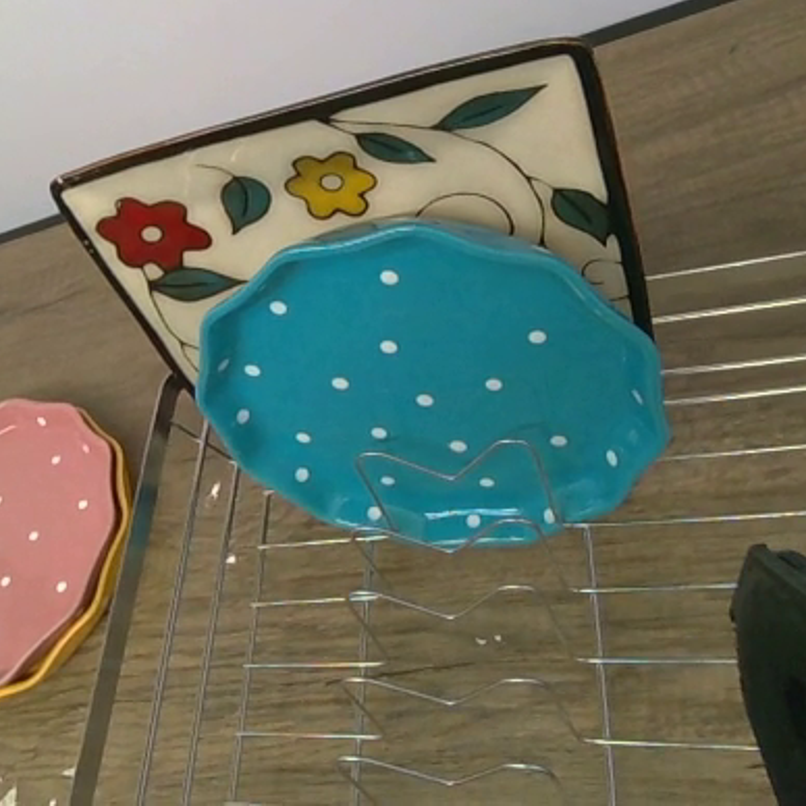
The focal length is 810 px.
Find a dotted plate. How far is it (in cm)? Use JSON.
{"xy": [420, 379], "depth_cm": 34.7}
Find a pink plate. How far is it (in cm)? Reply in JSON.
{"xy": [9, 489], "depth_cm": 52.5}
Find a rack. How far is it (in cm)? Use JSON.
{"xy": [296, 659], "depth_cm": 41.7}
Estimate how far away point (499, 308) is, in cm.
31.0
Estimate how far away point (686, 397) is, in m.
0.41
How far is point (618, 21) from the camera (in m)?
0.61
